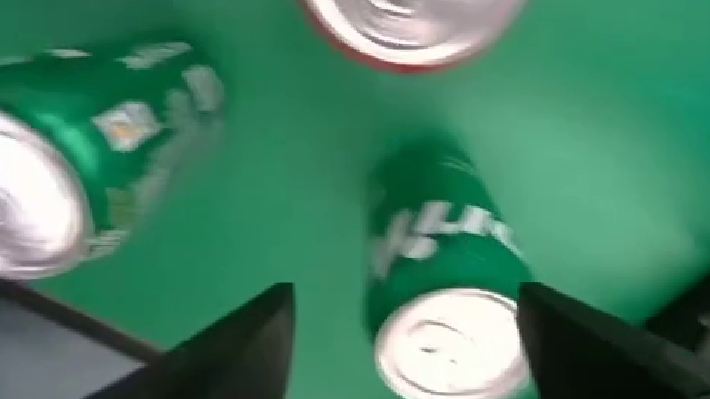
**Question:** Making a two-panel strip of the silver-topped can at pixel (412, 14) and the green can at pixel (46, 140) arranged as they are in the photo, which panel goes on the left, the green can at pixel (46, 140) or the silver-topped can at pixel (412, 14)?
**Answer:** the green can

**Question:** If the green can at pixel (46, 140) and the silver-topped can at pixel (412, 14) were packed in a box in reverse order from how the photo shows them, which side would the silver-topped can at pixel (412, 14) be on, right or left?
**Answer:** left

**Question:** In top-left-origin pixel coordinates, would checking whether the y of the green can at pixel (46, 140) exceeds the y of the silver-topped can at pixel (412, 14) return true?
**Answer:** yes

